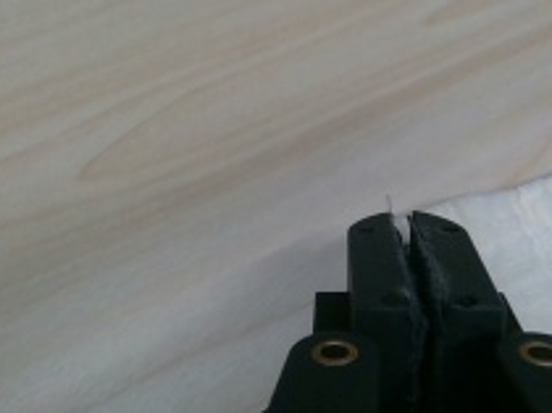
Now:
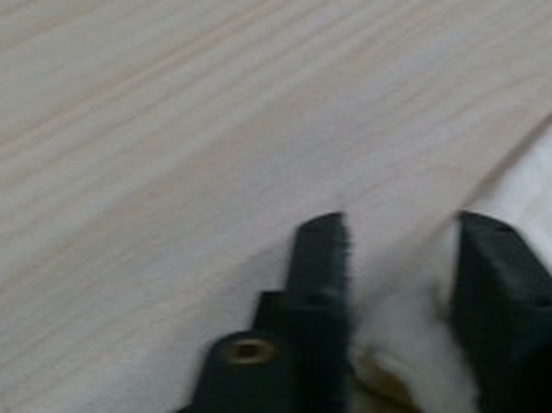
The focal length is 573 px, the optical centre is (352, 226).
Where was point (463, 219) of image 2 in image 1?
on the gripper
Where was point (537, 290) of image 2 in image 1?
on the gripper
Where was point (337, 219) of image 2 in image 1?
on the gripper
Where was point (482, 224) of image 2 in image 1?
on the gripper
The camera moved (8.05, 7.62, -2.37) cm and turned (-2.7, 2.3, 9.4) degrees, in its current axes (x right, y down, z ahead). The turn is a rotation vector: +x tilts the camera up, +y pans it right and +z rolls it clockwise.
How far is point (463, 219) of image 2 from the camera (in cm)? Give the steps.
In image 1: it moves with the camera, so can't triangulate
Depth ≈ 9.5 cm
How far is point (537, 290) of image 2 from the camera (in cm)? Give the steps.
In image 1: it moves with the camera, so can't triangulate
Depth ≈ 7.6 cm
